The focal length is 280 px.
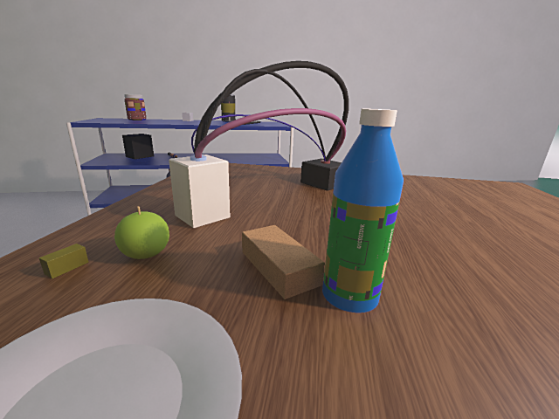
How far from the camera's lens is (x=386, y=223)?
0.253 m

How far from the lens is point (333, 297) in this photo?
29.3 centimetres

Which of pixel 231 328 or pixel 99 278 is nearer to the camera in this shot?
pixel 231 328

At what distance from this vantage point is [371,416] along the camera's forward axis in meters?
0.192

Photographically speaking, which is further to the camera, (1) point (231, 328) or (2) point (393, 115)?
(1) point (231, 328)

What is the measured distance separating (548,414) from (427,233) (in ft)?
0.980

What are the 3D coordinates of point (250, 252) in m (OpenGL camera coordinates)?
(-0.038, -0.057, -0.365)

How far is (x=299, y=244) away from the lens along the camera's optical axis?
35.0 centimetres

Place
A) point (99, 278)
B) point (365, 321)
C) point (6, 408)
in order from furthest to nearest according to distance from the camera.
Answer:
point (99, 278) → point (365, 321) → point (6, 408)

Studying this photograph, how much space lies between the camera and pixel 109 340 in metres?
0.236

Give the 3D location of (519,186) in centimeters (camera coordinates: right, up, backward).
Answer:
(67.5, 6.5, -78.0)

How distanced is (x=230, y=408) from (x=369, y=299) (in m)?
0.166

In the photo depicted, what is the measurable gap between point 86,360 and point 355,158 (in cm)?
27.7

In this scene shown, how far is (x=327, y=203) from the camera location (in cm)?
59.1

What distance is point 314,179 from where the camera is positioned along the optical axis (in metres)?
0.696

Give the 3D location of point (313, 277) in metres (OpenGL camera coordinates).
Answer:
(0.038, -0.076, -0.313)

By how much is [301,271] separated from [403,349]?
0.116 m

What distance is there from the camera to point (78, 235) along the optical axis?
42.2 centimetres

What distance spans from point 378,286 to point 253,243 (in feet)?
0.506

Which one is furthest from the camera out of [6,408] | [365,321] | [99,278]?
[99,278]

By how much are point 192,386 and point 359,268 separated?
0.170m

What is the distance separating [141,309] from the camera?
10.23 inches

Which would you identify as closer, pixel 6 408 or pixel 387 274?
pixel 6 408
